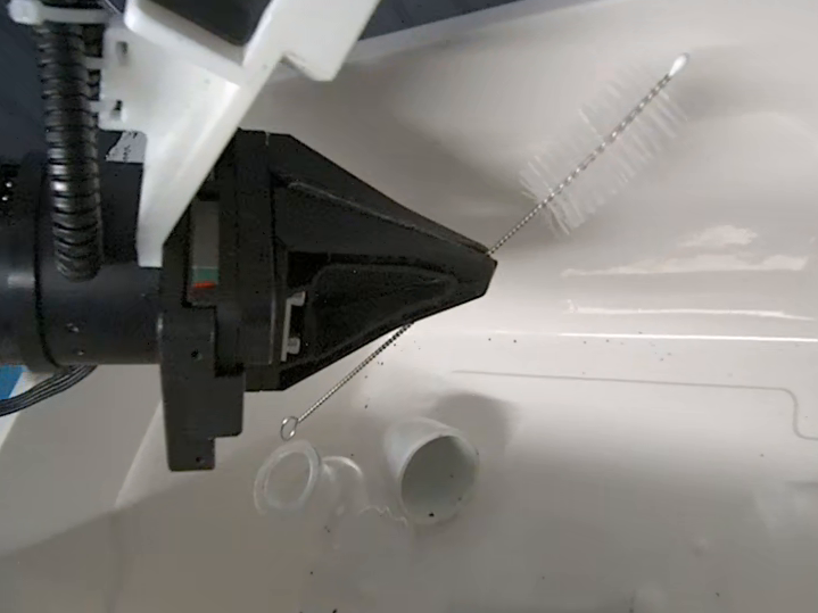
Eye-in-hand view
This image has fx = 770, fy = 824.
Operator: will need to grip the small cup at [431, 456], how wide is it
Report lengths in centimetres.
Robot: 4.4cm.
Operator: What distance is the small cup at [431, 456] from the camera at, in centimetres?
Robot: 35.5cm.
